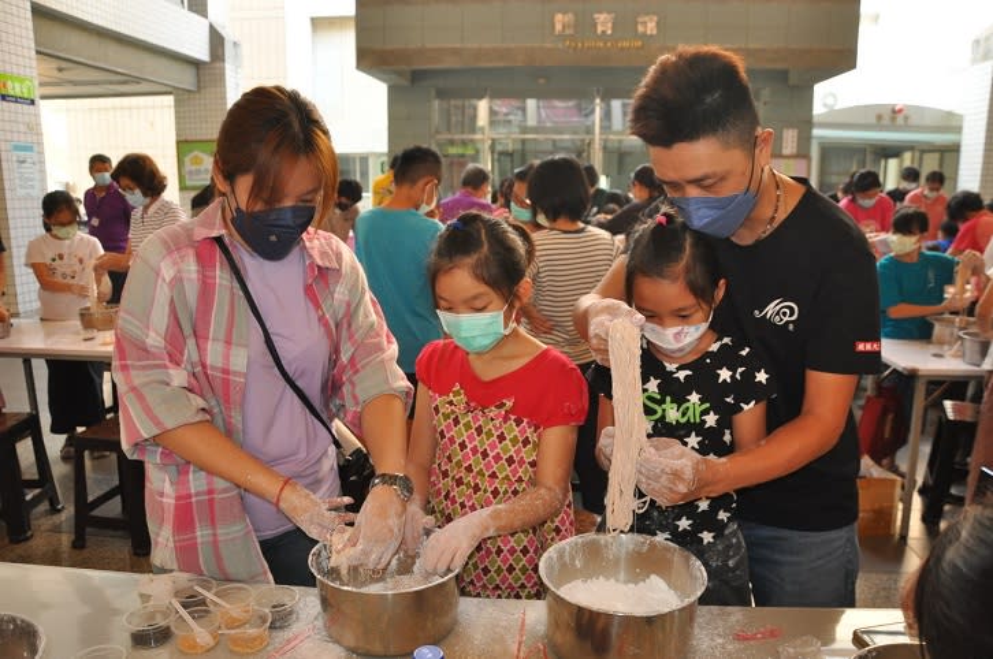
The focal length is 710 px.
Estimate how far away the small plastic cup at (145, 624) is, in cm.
131.5
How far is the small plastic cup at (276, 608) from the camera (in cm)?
140.4
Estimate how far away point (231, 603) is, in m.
1.362
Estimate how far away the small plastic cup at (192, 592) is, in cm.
140.3
